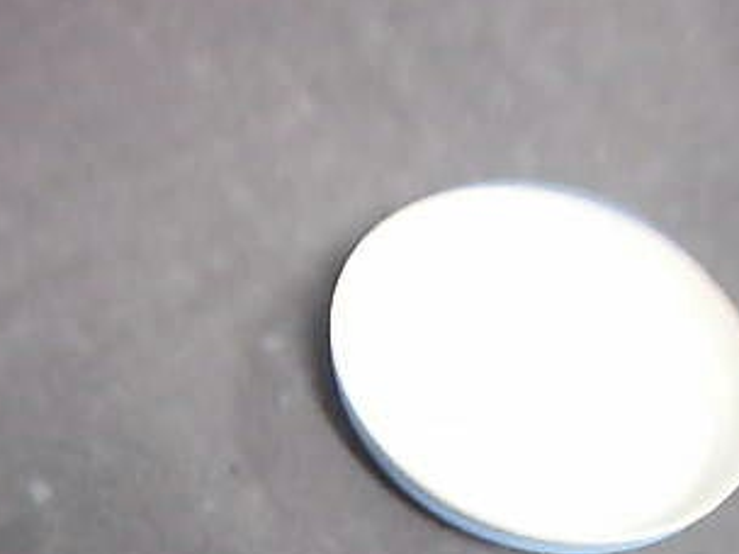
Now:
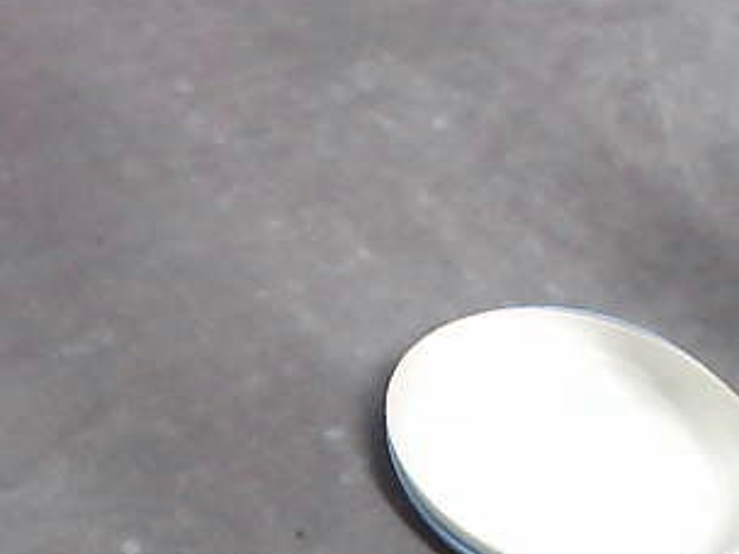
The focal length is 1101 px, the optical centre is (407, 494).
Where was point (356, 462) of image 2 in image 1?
[296, 379]
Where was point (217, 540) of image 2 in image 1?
[139, 480]
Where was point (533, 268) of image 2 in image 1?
[502, 126]
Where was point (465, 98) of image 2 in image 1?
out of view
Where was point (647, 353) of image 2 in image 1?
[629, 243]
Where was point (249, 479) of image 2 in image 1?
[174, 403]
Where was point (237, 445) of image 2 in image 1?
[159, 359]
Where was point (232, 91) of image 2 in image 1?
out of view
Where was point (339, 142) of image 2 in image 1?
out of view
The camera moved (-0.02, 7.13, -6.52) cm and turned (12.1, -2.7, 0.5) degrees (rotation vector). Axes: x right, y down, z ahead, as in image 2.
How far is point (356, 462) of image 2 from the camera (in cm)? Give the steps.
Same point in image 1: (296, 379)
Lens distortion: small
With the camera's turn undone = (296, 379) rotated by (-12.1, 2.7, -0.5) degrees = (348, 613)
Disparity in y = 613 - 462 = 151 px
Pixels from centre = 613 - 494 = 119 px
Depth = (focal length × move down - pixels from centre × move ahead) / disparity = (1101 × 7.13 - 119 × (-6.52)) / 151 = (7850.13 - (-775.88)) / 151 = 8626.01 / 151 = 57.1 cm
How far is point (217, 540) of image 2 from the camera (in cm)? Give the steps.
Same point in image 1: (139, 480)
Lens distortion: small
With the camera's turn undone = (139, 480) rotated by (-12.1, 2.7, -0.5) degrees = (190, 717)
Disparity in y = 717 - 540 = 177 px
Pixels from centre = 717 - 494 = 223 px
Depth = (focal length × move down - pixels from centre × move ahead) / disparity = (1101 × 7.13 - 223 × (-6.52)) / 177 = (7850.13 - (-1453.96)) / 177 = 9304.09 / 177 = 52.6 cm
